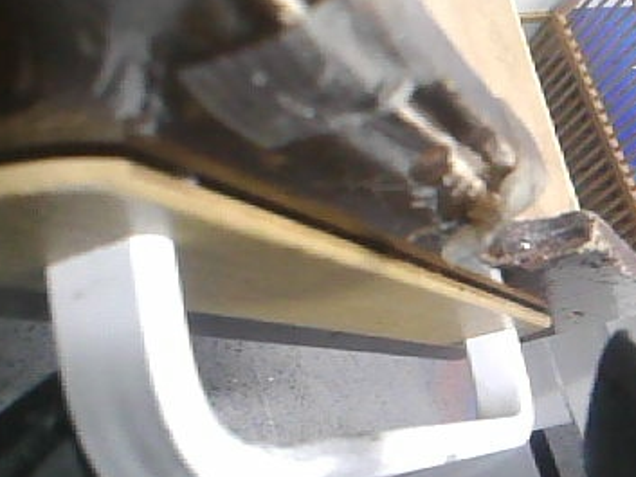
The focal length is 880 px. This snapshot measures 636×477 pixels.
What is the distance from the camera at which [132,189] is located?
8.7 cm

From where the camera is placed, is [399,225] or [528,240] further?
[528,240]

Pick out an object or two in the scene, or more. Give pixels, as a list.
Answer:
- wooden slat rack [629,90]

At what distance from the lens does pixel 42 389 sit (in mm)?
99

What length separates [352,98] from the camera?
3.22 inches

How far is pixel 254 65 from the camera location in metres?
0.073

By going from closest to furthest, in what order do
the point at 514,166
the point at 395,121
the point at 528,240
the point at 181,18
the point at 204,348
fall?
the point at 181,18 < the point at 395,121 < the point at 514,166 < the point at 528,240 < the point at 204,348

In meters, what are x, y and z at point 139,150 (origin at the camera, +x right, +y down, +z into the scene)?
(-0.017, -0.008, 0.084)

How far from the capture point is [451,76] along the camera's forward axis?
0.295ft

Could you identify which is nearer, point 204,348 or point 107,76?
point 107,76

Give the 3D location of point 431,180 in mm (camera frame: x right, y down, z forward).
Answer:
(14, -7, 109)

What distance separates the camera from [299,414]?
0.428 m

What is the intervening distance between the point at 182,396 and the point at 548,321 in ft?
0.553

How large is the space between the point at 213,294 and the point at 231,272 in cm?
1.0

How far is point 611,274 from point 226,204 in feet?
0.420

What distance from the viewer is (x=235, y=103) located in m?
0.079

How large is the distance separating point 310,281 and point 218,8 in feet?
0.231

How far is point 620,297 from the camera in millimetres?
230
